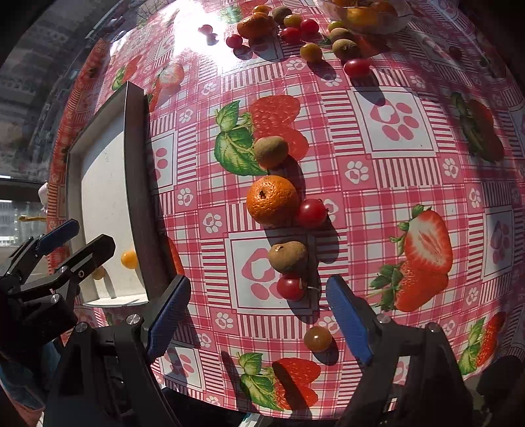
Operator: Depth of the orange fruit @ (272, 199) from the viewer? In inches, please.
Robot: 5.2in
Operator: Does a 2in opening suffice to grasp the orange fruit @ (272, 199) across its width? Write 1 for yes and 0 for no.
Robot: 1
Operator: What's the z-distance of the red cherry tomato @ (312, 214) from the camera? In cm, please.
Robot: 13.5cm
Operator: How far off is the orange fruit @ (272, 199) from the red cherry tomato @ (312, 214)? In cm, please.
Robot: 3.0cm
